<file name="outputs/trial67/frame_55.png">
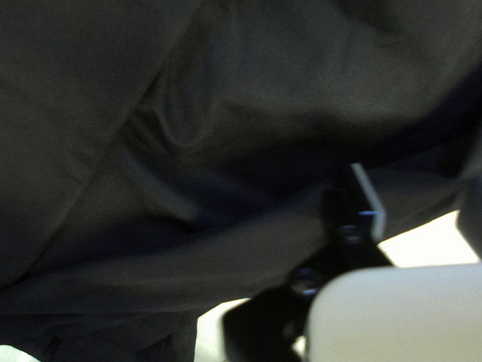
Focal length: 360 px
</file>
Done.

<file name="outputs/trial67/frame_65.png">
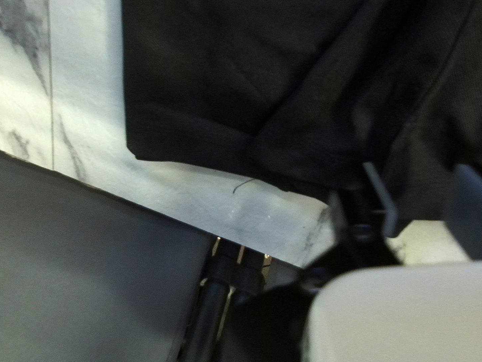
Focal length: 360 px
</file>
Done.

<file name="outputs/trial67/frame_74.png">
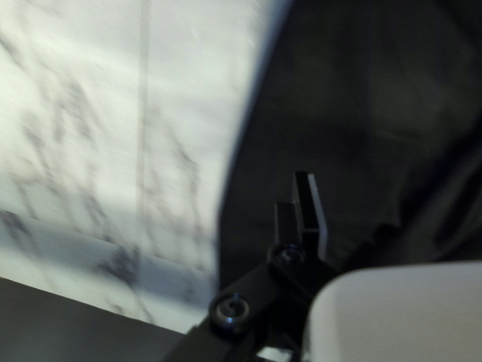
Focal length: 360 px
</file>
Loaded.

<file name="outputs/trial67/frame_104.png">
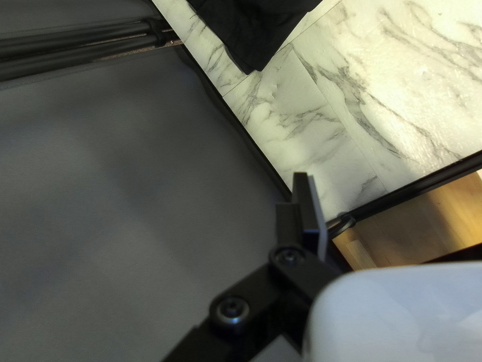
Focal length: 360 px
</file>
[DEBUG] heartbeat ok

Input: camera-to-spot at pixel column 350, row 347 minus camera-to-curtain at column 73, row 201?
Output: -355 mm, approximately.
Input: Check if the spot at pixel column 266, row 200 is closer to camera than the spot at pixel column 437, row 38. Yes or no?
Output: no
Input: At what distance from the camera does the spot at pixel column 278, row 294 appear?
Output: About 100 mm from the camera.
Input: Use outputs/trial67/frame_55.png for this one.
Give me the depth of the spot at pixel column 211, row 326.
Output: The camera is 279 mm from the spot at pixel column 211, row 326.
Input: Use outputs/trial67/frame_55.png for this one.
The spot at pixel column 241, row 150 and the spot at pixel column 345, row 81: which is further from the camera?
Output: The spot at pixel column 241, row 150 is the farther one.
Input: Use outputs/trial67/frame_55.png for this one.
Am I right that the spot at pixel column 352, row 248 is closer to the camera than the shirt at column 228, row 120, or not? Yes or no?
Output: yes
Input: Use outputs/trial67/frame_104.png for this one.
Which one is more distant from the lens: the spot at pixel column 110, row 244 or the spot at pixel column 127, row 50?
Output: The farther one is the spot at pixel column 127, row 50.
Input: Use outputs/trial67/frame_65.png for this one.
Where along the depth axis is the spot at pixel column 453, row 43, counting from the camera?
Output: Estimated at 136 mm.
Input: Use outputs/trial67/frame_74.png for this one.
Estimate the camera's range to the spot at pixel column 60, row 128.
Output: It's 279 mm away.
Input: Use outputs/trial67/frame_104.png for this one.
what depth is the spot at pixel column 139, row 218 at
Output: About 464 mm from the camera.
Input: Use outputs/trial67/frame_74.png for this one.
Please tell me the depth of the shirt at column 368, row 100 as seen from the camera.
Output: The shirt at column 368, row 100 sits about 194 mm away.
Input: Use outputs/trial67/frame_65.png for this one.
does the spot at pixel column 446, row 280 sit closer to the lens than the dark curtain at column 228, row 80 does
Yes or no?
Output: yes
